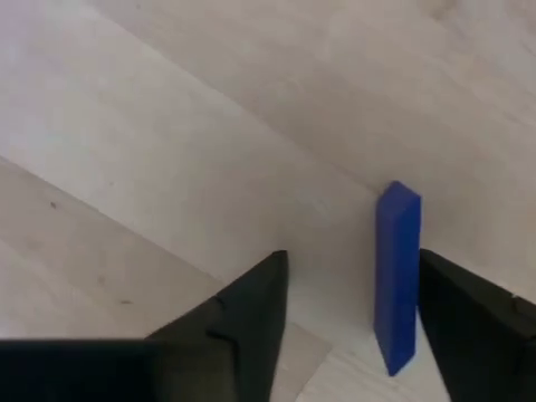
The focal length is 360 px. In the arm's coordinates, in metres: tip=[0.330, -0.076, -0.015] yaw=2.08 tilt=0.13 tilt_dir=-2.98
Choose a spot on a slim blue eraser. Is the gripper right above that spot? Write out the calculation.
Slim blue eraser: at (396, 274)
Spot straight below the gripper: (350, 264)
Offset right in the image ≈ 0.009 m
Offset up in the image ≈ 0.005 m (as if seen from straight overhead; perspective puts the point's pixel below the landing spot)
Image right, in the arm's axes = (cos(yaw), sin(yaw)) = (cos(2.08), sin(2.08)) = (-0.487, 0.873)
Image up, in the arm's axes = (-sin(yaw), cos(yaw)) = (-0.873, -0.487)
Move = offset right × image right + offset up × image up = 0.009 × (-0.487, 0.873) + 0.005 × (-0.873, -0.487) = (-0.009, 0.005) m
Goal = tip + move = (0.330, -0.076) + (-0.009, 0.005) = (0.321, -0.071) m
Distance to move = √((-0.009)² + 0.005²) = 0.010 m
Lined up (within 0.02 m)? 0.010 < 0.02, so yes
